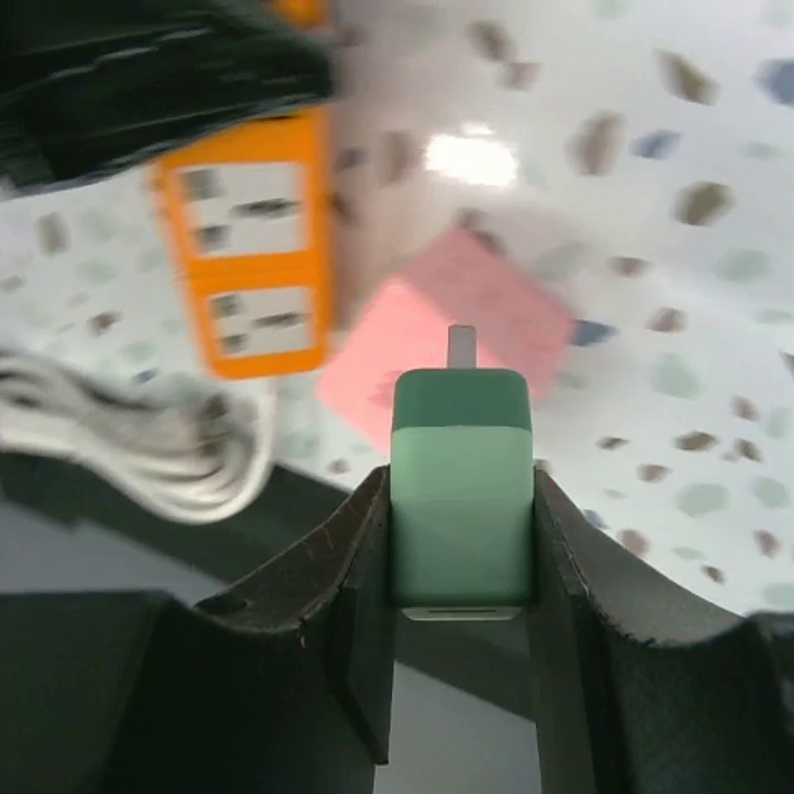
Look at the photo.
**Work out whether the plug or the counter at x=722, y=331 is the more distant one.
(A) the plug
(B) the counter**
B

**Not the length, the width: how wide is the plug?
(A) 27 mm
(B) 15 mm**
A

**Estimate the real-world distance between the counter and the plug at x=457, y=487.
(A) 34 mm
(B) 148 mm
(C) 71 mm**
B

